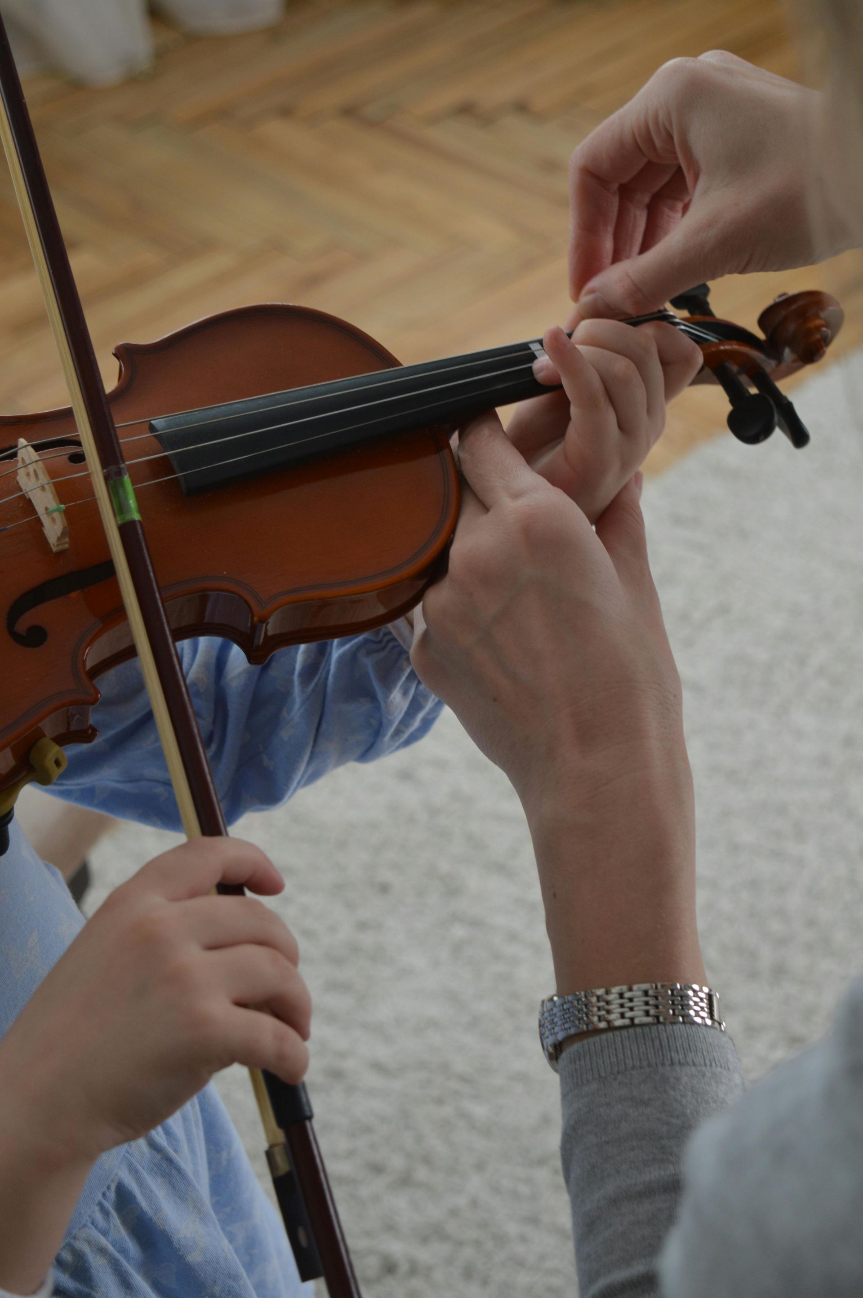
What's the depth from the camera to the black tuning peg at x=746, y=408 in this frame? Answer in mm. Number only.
646
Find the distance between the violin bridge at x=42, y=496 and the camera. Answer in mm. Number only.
582
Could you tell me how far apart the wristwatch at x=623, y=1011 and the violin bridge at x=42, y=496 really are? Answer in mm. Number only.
253
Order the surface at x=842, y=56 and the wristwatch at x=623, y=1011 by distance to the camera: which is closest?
surface at x=842, y=56
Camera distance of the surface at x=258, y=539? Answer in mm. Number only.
589
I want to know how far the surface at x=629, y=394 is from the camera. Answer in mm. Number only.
596
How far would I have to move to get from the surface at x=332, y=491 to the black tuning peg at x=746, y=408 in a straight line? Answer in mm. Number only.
159
